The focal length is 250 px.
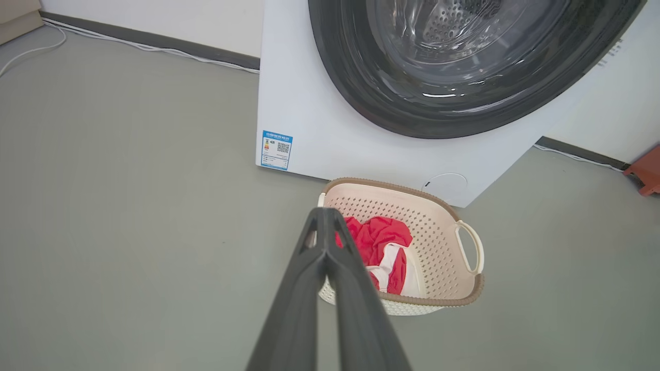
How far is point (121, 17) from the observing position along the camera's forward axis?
90.5cm

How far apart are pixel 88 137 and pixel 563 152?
5.869ft

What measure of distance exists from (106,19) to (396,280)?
4.398 ft

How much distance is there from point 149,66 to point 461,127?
100.7 centimetres

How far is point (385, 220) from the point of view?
1.751ft

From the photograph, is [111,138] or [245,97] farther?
[245,97]

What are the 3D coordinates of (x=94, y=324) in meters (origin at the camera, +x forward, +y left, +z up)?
(0.374, 0.367, -0.228)

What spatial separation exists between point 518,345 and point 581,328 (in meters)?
0.216

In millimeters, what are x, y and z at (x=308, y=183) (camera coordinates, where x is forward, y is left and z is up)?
(659, 52, -11)

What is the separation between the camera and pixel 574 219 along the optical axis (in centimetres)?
82.8

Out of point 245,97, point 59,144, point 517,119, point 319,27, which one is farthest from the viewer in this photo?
point 245,97

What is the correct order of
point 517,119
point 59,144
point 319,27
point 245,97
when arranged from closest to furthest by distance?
point 319,27 < point 517,119 < point 59,144 < point 245,97

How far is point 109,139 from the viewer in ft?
2.002

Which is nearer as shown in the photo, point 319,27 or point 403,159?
point 319,27

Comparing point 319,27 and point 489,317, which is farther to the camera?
point 489,317

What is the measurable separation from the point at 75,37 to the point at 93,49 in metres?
0.121

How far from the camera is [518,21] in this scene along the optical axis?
401 millimetres

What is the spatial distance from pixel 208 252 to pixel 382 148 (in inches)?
16.66

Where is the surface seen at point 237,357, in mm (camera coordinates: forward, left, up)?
(392, 145, -285)

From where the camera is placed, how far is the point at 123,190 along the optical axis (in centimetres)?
53.1

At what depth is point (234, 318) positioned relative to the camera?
42.7 cm

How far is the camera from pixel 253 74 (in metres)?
0.970

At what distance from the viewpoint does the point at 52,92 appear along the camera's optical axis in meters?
0.664
